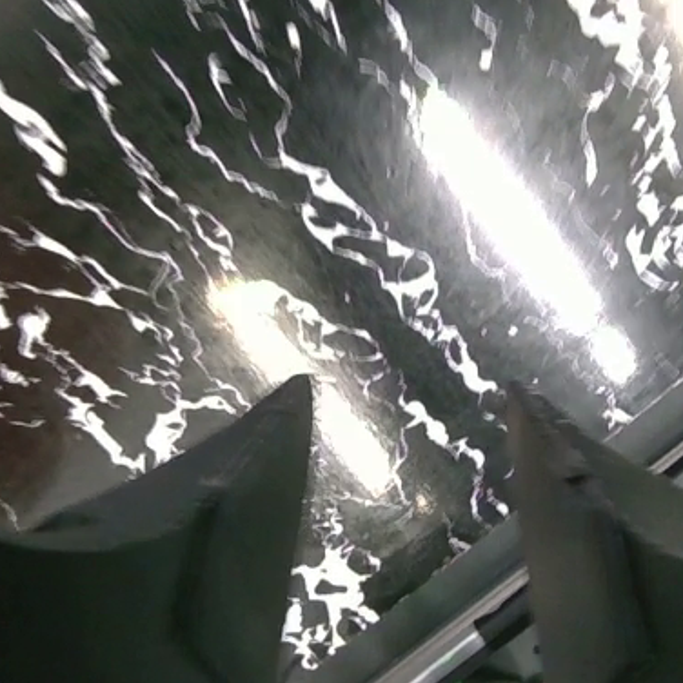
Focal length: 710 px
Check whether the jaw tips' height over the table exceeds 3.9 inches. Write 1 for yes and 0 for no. 1
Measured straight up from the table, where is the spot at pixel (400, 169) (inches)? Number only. 0.0
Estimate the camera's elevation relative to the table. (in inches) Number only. 13.5
